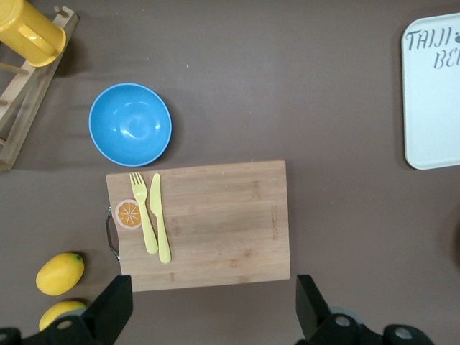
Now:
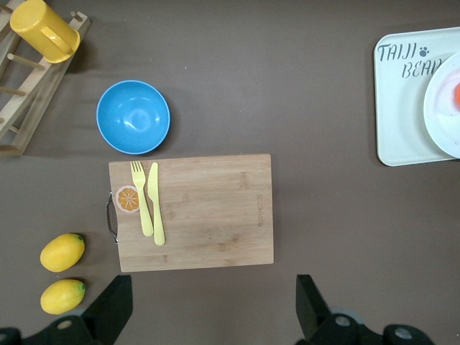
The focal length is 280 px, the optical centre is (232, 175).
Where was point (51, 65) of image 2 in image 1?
[35, 68]
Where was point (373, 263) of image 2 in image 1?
[399, 275]
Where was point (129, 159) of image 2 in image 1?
[127, 170]
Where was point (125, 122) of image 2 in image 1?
[122, 130]
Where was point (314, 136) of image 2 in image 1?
[333, 138]
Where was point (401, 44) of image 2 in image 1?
[433, 30]
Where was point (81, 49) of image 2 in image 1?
[70, 49]
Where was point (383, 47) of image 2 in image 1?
[412, 34]
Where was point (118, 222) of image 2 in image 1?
[120, 239]
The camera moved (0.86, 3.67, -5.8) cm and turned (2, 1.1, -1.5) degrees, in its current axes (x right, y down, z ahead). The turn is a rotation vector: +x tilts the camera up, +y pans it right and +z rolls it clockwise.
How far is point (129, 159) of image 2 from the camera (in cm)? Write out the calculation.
In image 1: (127, 170)
Lens distortion: small
Without the rotation = (127, 170) rotated by (-2, -1.1, 1.5) degrees = (121, 177)
Parallax in y = 177 - 159 = 18 px
Pixels from centre = 177 - 175 = 2 px
Depth = (focal length * move down - pixels from centre * move ahead) / parallax = (280 * 3.67 - 2 * (-5.8)) / 18 = (1027.6 - (-11.6)) / 18 = 1039.2 / 18 = 57.7 cm
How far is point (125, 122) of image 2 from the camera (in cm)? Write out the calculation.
In image 1: (122, 130)
Lens distortion: small
Without the rotation = (122, 130) rotated by (-2, -1.1, 1.5) degrees = (117, 137)
Parallax in y = 137 - 122 = 15 px
Pixels from centre = 137 - 175 = -38 px
Depth = (focal length * move down - pixels from centre * move ahead) / parallax = (280 * 3.67 - (-38) * (-5.8)) / 15 = (1027.6 - 220.4) / 15 = 807.2 / 15 = 53.8 cm
